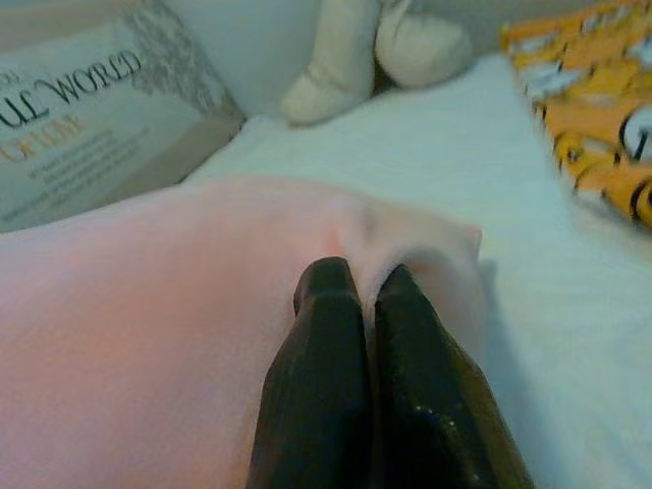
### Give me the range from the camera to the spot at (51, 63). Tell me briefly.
Close to 34.1 inches.

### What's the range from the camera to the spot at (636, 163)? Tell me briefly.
Close to 14.9 inches.

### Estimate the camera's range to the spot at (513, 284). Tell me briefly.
Somewhere near 13.7 inches.

